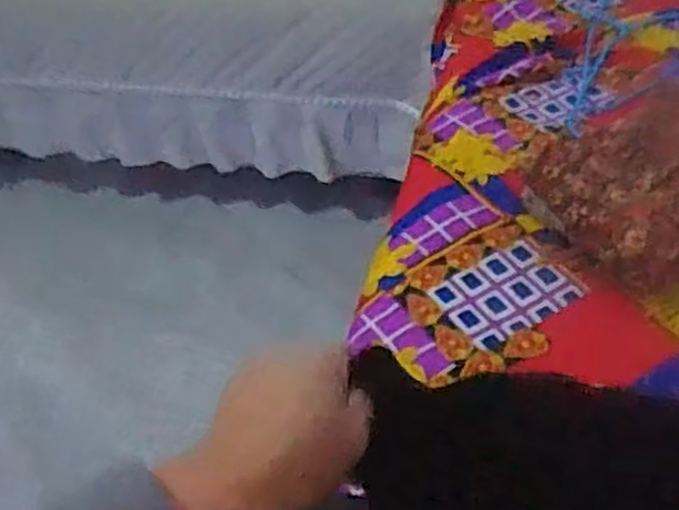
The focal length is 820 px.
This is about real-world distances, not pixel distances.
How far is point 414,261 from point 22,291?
95.7 cm

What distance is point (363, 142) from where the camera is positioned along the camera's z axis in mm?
1339

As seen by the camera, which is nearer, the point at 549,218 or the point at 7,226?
the point at 549,218

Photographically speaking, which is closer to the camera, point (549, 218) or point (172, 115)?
point (549, 218)

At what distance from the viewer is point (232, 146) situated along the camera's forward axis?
141.6cm

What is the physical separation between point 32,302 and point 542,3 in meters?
0.959

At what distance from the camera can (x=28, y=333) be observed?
133.6 cm

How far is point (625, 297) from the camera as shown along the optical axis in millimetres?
685

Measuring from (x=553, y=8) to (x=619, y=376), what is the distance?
60.1 centimetres

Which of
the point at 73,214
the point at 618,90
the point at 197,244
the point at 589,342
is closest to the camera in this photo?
the point at 589,342

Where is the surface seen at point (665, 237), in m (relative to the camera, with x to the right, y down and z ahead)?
(0.274, -0.015, 0.674)

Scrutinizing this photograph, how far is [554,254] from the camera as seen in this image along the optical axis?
738 mm

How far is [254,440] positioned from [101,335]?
3.358 ft

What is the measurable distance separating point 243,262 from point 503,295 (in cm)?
75.0

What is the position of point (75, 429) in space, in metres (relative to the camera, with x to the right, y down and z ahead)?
(-0.372, 0.247, 1.181)

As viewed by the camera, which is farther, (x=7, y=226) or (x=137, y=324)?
(x=7, y=226)

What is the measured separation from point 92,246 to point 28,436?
0.438 m

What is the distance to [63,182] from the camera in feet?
5.412

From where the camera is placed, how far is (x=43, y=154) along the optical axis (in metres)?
1.638

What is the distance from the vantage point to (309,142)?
1.356 m

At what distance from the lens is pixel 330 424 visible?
14.06 inches

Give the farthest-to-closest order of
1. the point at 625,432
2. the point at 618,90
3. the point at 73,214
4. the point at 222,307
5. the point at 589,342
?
the point at 73,214 → the point at 222,307 → the point at 618,90 → the point at 589,342 → the point at 625,432

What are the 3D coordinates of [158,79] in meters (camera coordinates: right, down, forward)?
(-0.295, -0.288, 1.374)
